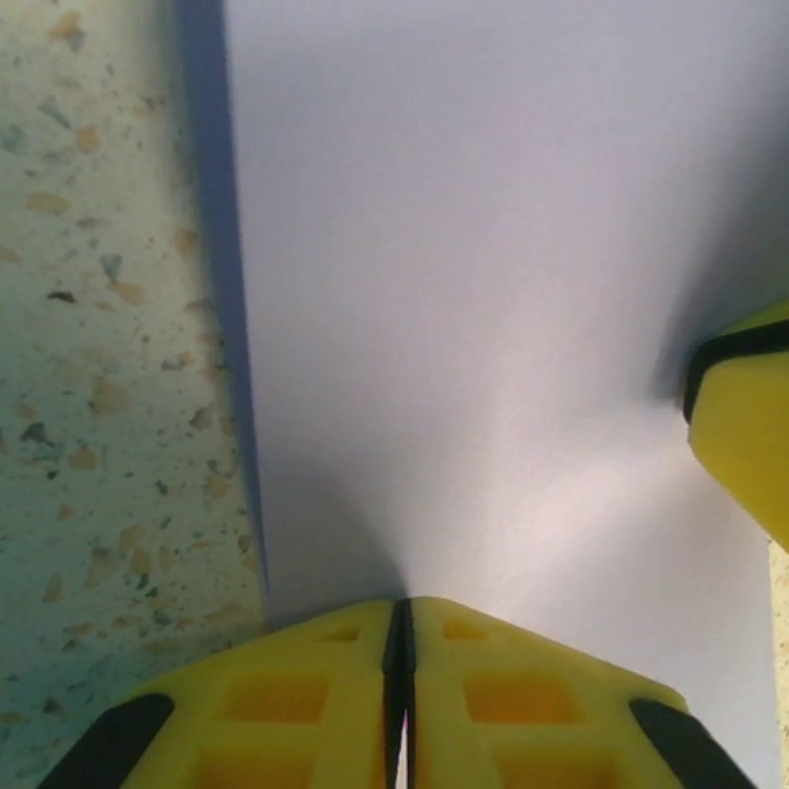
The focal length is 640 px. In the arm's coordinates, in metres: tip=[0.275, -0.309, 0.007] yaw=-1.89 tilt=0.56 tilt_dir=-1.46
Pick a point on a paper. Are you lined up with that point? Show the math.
Paper: pixel (508, 204)
Spot straight below the gripper: (398, 628)
Gap right in the picture ≈ 0.015 m
Gap up in the picture ≈ 0.060 m
Picture right, in the arm's axes = (cos(yaw), sin(yaw)) = (cos(-1.89), sin(-1.89)) = (-0.314, -0.949)
Picture up, in the arm's axes = (-sin(yaw), cos(yaw)) = (0.949, -0.314)
Move = gap right · picture right + gap up · picture up = 0.015 · (-0.314, -0.949) + 0.060 · (0.949, -0.314) = (0.052, -0.033) m
Target = tip + move = (0.275, -0.309) + (0.052, -0.033) = (0.327, -0.342) m
Length of the move = √(0.052² + (-0.033)²) = 0.062 m
Lined up (within 0.02 m)? 0.062 ≥ 0.02, so no
